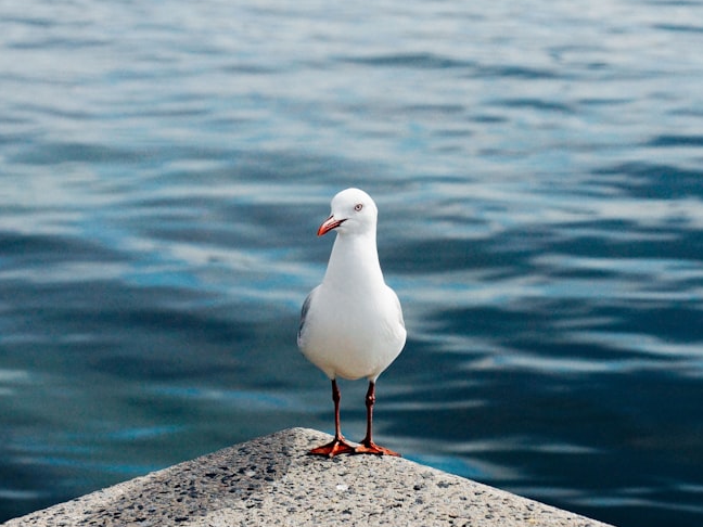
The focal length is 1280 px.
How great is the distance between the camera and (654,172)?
1216 cm

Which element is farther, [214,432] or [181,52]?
[181,52]

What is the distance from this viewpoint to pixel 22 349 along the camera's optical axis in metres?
8.46

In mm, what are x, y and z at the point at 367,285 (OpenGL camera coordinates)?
(60, -85, -4863)

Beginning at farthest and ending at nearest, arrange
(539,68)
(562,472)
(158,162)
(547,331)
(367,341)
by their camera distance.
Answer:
(539,68), (158,162), (547,331), (562,472), (367,341)

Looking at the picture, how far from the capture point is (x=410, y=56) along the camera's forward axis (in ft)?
59.0

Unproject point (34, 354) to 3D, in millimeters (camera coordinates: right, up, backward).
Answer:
(-2082, -594, -8396)

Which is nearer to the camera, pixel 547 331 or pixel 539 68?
pixel 547 331

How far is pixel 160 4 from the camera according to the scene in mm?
23095

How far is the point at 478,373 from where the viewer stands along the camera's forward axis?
8034mm

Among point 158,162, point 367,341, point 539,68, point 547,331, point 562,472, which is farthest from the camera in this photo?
point 539,68

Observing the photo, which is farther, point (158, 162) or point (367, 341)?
point (158, 162)

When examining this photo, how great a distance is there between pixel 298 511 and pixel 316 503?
0.09 meters

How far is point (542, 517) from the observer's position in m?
4.83

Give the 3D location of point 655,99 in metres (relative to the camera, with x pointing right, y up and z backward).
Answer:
(3.67, 1.98, -15.34)

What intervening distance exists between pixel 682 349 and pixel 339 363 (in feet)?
12.9

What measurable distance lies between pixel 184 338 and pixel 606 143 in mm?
6285

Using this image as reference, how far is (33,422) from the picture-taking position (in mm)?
7548

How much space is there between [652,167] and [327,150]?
325 centimetres

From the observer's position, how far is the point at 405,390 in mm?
7845

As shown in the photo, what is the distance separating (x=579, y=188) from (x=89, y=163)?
193 inches

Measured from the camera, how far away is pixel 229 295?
937cm

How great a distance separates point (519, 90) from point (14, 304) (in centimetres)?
850
